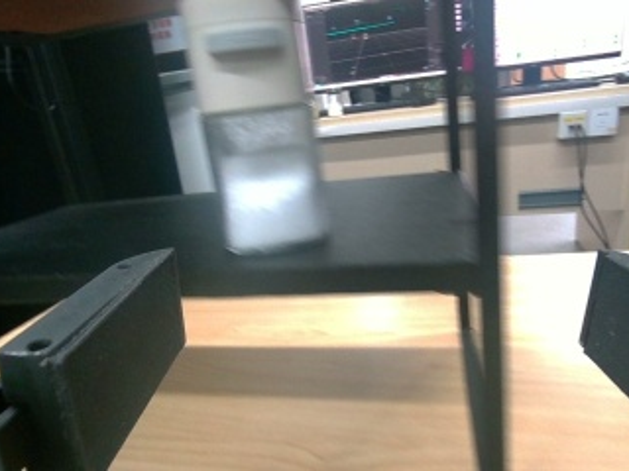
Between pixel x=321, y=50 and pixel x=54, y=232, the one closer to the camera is pixel x=54, y=232.
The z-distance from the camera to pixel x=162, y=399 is 39.5 centimeters.
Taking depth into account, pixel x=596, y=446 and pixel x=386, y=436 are 13.9 centimeters apart.
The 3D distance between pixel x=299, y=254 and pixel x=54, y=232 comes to 23.4 centimeters.
